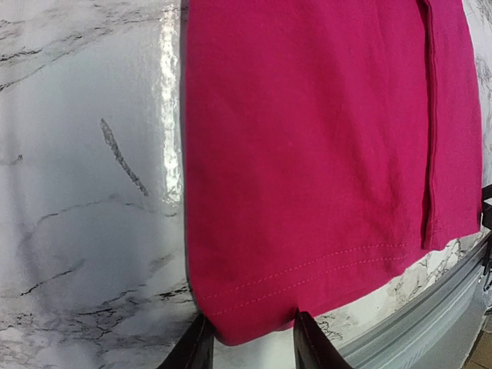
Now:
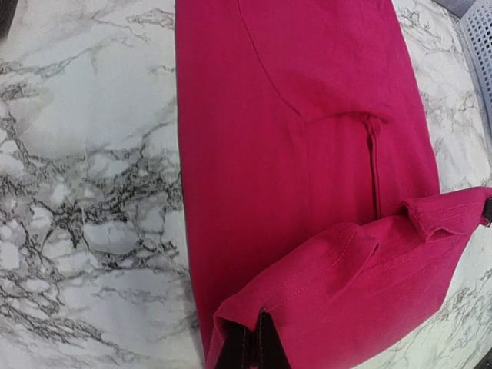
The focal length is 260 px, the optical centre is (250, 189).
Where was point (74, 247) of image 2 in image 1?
out of view
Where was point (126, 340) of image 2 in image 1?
out of view
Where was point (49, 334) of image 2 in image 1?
out of view
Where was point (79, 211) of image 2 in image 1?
out of view
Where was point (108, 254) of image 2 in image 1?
out of view
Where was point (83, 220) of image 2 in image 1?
out of view
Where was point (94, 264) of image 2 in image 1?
out of view
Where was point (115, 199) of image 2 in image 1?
out of view
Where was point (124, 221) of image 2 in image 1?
out of view
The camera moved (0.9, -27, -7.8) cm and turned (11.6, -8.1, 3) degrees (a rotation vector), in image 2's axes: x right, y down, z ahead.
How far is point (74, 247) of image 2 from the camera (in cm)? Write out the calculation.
Match in image 1: out of view, so can't triangulate
Depth by eye ≈ 14.8 cm
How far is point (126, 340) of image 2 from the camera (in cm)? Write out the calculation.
Match in image 1: out of view, so can't triangulate
Depth by eye ≈ 15.2 cm
